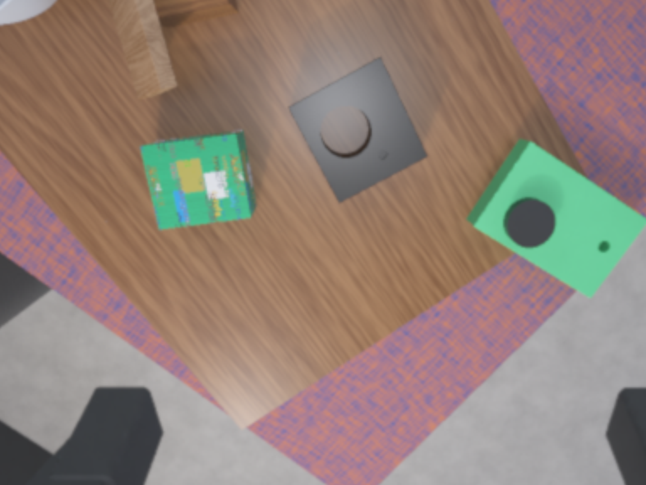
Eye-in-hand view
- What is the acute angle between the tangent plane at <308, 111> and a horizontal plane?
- 0°
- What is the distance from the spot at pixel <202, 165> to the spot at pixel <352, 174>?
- 0.106m
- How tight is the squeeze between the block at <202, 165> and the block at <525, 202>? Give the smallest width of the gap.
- 0.168m
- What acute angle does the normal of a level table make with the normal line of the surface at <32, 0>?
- 85°
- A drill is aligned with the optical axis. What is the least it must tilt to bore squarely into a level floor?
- 14°
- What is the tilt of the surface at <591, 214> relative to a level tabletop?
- 0°
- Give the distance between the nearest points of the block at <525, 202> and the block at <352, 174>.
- 0.061m
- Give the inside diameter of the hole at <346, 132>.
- 0.036m
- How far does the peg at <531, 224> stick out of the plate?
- 0.011m
